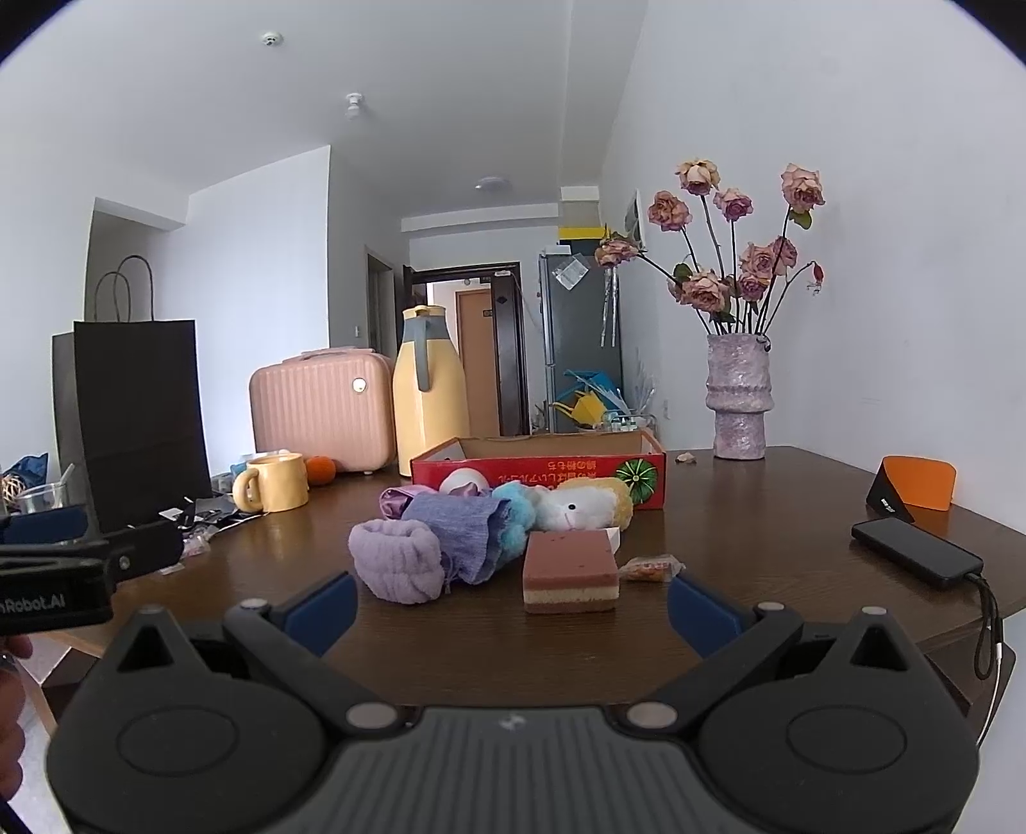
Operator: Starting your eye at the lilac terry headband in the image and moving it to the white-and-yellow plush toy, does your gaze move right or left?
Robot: right
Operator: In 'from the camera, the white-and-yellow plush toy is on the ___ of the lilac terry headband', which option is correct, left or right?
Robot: right
